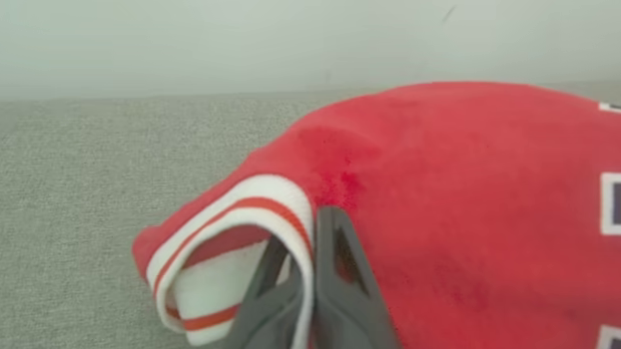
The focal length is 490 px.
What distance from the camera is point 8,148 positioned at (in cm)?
27.2

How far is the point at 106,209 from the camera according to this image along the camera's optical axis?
0.766 ft

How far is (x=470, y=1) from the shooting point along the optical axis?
1.645 feet

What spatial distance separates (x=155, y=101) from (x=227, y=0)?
0.515 ft

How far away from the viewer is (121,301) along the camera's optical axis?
0.19 m

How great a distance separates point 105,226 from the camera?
8.82 inches

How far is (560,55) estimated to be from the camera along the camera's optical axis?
566 millimetres

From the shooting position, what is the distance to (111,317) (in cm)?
18.8

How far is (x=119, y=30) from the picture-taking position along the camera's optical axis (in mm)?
441

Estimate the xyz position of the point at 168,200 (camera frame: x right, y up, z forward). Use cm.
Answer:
(-7.1, -1.3, 24.1)

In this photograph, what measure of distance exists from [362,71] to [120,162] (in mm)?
322

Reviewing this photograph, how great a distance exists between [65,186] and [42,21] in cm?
25.1

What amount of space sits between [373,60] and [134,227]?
361 millimetres

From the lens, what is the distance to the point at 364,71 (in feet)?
1.72

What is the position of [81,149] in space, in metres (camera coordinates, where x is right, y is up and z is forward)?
(-0.131, 0.015, 0.274)

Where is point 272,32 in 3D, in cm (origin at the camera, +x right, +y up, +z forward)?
(-3.6, 13.8, 47.6)

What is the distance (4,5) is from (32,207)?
0.27 meters
